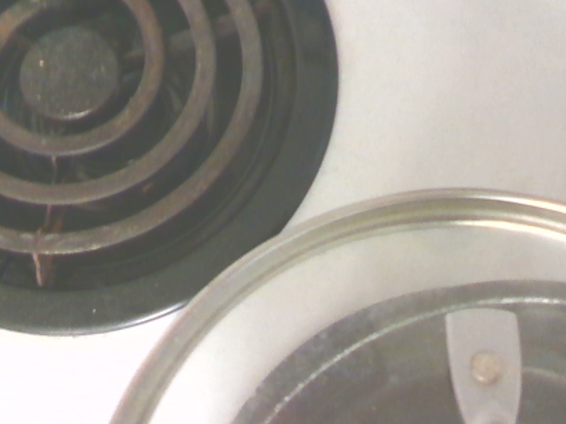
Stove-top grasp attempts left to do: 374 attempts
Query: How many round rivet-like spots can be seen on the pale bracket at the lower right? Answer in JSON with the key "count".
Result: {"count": 1}
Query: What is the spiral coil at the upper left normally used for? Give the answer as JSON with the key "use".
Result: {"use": "heating pots and pans for cooking"}
Query: Depth estimate for the spot at pixel (61, 230), please. [centimeters] Number only.
Result: 28.9
Query: Give the 3D distance separating the spot at pixel (29, 129) and the coiled burner near (72, 79). [centimeters] Number only.
Result: 2.3
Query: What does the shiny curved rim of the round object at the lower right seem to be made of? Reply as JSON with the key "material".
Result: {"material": "metal"}
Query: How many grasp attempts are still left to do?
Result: 374 attempts
Query: How far back from the lens is the spot at pixel (119, 51), in centimeters? Number only.
Result: 30.3
